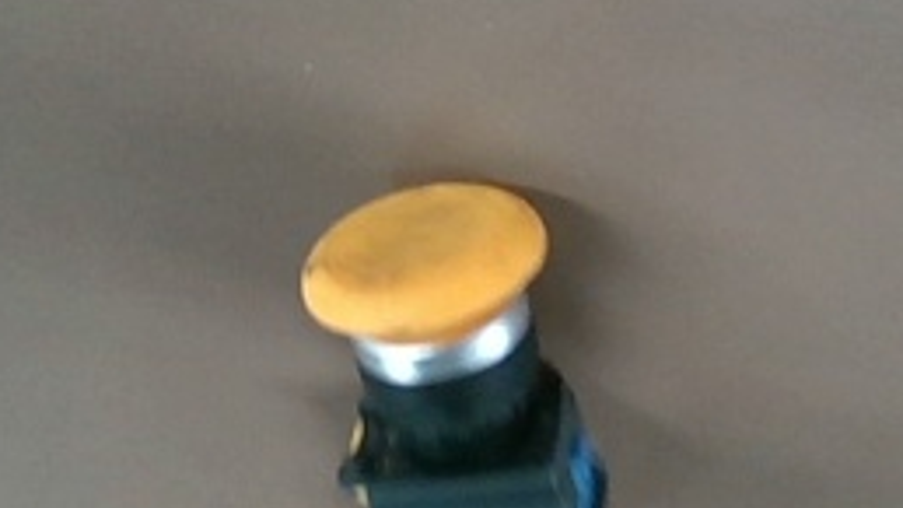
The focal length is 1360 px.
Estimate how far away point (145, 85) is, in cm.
22.8
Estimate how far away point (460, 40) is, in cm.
21.8
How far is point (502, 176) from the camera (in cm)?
22.6
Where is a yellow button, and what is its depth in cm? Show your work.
Pixel: (425, 261)
Opposite edges: (306, 262), (544, 262)
Apparent size = 544 - 306 = 238 px
Actual size ≈ 3.8 cm
Distance = focal length * actual size / apparent size = 1360 * 3.8 / 238 = 21.7 cm
